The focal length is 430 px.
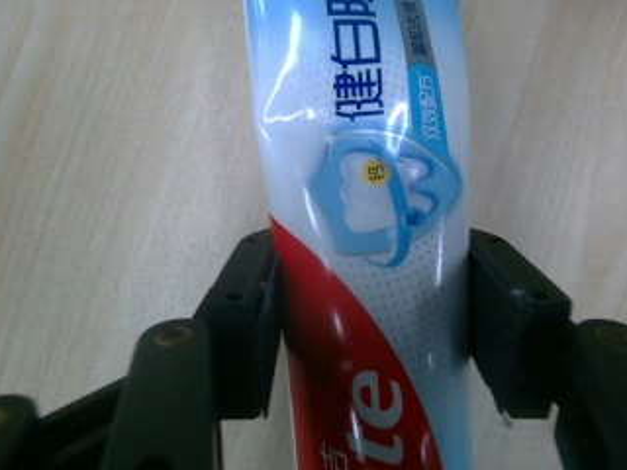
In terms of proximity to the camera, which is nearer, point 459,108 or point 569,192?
point 459,108

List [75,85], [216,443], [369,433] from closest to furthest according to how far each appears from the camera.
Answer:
1. [216,443]
2. [369,433]
3. [75,85]

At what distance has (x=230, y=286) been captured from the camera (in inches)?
2.84

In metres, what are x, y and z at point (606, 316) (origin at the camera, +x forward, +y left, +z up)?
(0.117, -0.084, -0.023)

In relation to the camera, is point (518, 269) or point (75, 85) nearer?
point (518, 269)

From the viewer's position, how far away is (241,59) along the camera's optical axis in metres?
0.11

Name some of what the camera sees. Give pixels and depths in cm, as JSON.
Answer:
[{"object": "tube", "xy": [365, 147], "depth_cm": 7.6}]

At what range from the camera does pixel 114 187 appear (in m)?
0.11

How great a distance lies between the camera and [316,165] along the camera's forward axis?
3.01 inches

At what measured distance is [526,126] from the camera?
11.5cm

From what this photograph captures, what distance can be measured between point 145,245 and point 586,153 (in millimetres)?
122

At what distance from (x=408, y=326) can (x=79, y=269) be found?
0.273 ft

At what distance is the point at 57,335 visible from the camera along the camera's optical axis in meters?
0.11

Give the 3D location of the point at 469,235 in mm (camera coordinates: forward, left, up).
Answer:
(81, -30, 0)

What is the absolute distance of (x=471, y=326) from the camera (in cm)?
8.2

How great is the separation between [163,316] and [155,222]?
24 mm

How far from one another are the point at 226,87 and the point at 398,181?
58 mm

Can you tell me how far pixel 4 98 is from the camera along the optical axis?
0.11 meters
